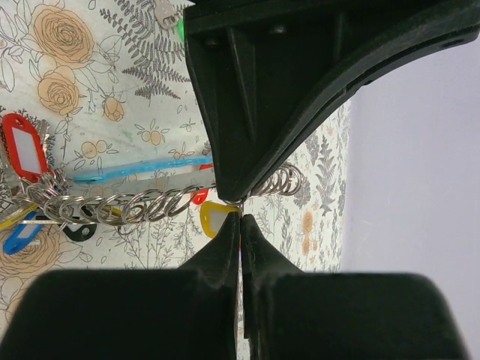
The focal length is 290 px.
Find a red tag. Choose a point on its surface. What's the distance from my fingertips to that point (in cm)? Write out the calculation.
Where the fingertips would meet: pixel (241, 220), depth ~ 14.9 cm
Red tag: pixel (24, 142), depth ~ 18.1 cm
Ahead = object depth - fingertip depth = 18.1 - 14.9 = 3.2 cm
Right of the fingertips ~ -13.5 cm
Down from the fingertips ~ -4.4 cm
Total distance = sqrt(ahead**2 + right**2 + down**2) = sqrt(3.2**2 + (-13.5)**2 + (-4.4)**2) = 14.6 cm
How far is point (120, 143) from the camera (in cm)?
23.8
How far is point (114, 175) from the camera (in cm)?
23.5
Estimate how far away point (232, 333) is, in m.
0.065
